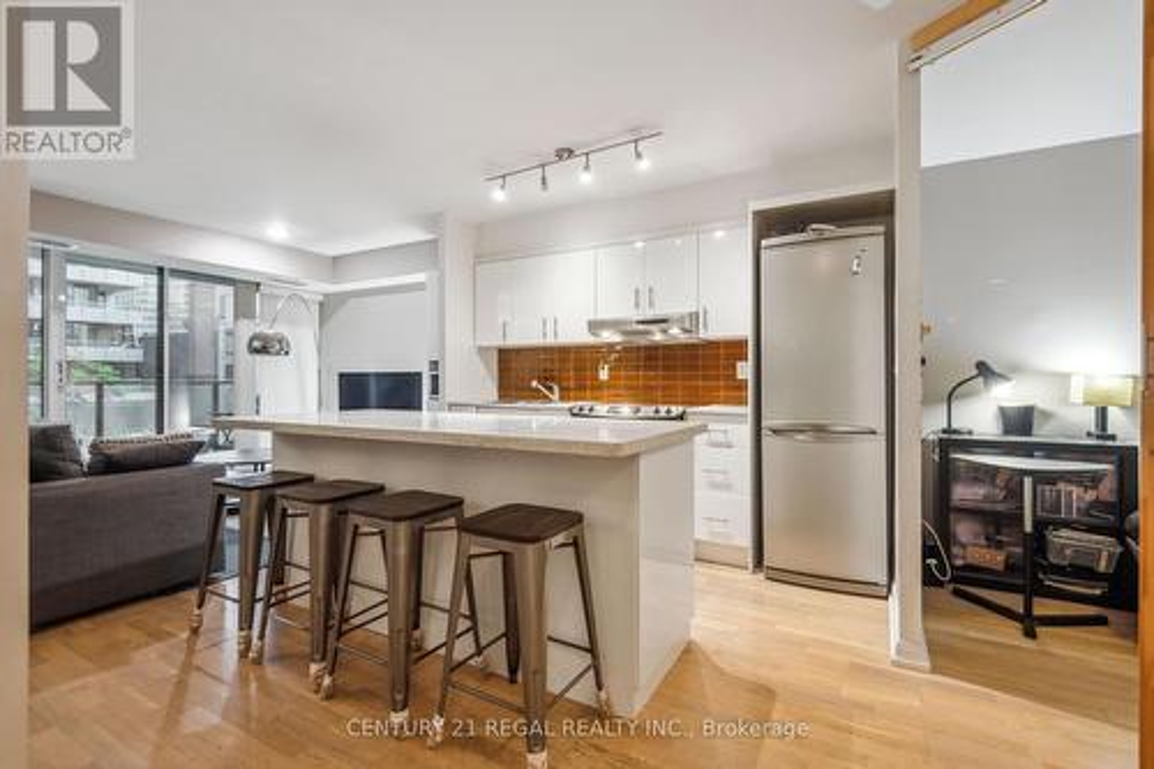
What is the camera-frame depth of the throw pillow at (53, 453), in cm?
264.3
